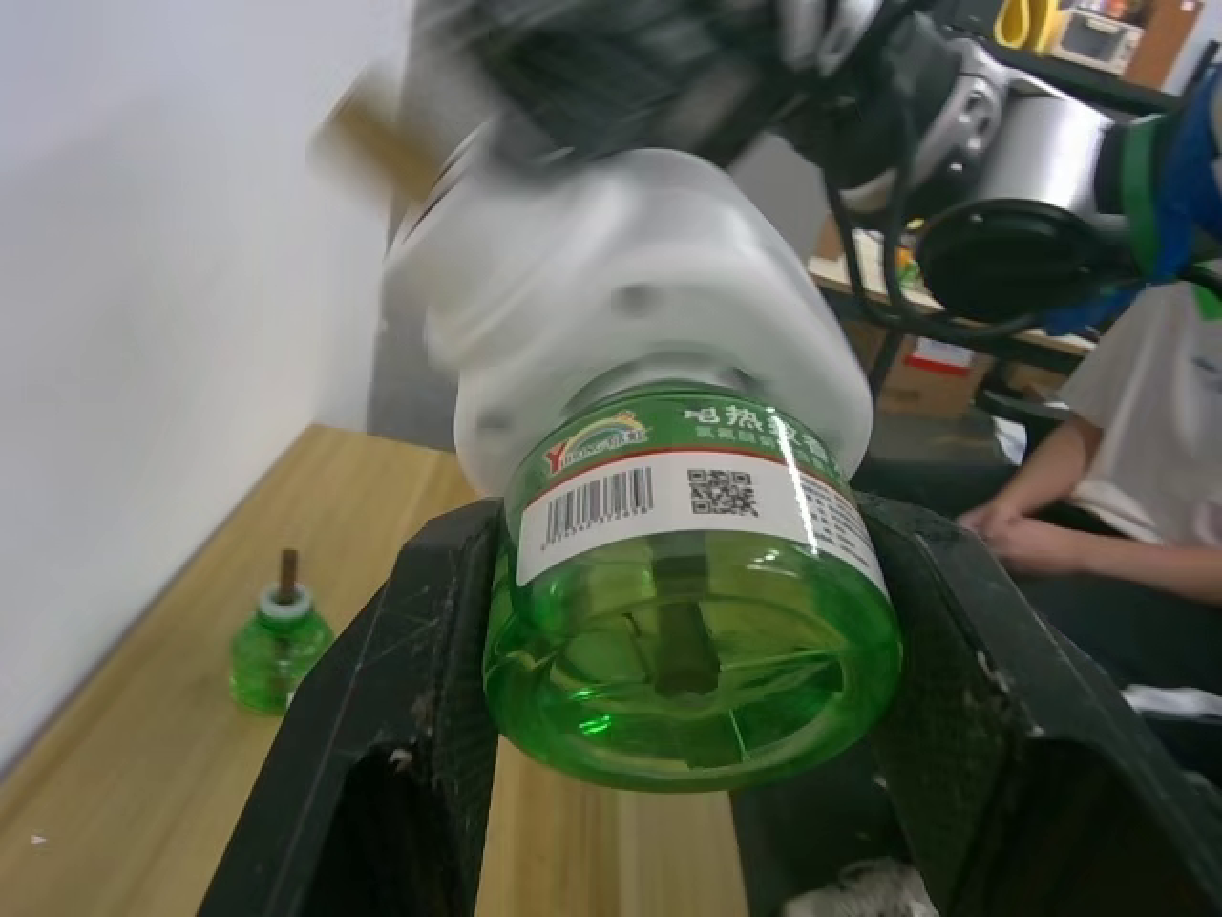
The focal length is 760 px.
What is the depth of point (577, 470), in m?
0.074
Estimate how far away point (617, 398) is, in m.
0.081
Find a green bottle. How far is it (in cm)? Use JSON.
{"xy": [690, 581], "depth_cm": 6.4}
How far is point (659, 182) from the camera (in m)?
0.104
